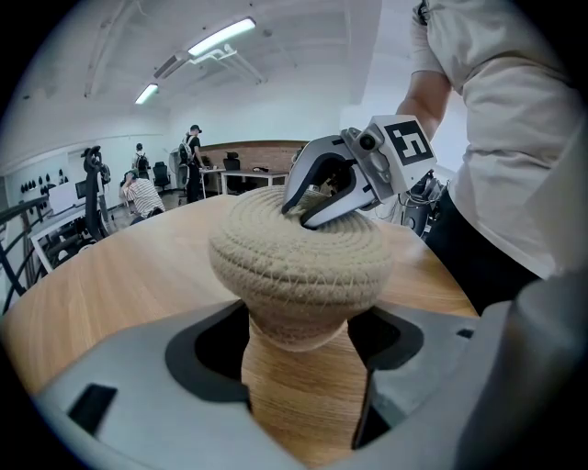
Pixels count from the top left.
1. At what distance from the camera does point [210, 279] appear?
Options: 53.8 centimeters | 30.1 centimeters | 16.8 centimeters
16.8 centimeters
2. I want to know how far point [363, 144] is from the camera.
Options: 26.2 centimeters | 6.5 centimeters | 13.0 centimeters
13.0 centimeters
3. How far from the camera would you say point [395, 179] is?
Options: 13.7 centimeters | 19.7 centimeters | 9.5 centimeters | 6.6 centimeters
13.7 centimeters
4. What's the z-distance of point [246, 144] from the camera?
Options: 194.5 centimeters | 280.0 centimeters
280.0 centimeters
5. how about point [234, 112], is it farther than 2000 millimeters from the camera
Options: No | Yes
Yes
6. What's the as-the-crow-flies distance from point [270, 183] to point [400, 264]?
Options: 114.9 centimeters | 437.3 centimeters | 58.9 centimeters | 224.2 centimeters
224.2 centimeters
